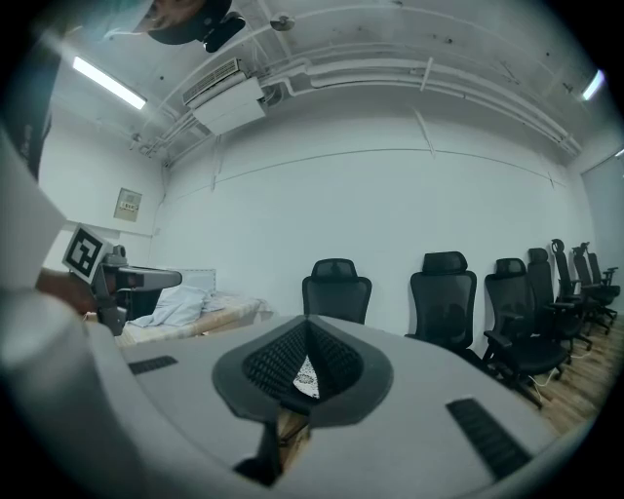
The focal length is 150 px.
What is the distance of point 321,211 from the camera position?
4.174 ft

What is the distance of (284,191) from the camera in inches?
55.39

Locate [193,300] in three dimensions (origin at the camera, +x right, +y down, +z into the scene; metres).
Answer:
(-0.640, 0.297, 0.655)

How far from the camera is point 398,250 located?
1.056 meters

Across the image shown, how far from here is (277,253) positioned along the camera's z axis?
134.2 cm

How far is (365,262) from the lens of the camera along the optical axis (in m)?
1.121

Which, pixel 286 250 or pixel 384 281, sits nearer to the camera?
pixel 384 281

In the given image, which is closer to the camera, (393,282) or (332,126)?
(393,282)

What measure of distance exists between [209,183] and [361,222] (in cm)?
212.4

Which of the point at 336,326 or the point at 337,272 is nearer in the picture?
the point at 336,326

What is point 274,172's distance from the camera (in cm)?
147.7

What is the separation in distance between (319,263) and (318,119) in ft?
5.446

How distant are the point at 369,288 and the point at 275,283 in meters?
0.808

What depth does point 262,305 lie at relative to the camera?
3.918 ft

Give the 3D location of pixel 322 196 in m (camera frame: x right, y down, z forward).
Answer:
(0.103, -0.452, 1.288)

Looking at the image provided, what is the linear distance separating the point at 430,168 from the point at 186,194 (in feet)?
10.914

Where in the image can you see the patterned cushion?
(304,375)

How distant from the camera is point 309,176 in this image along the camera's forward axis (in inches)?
53.11
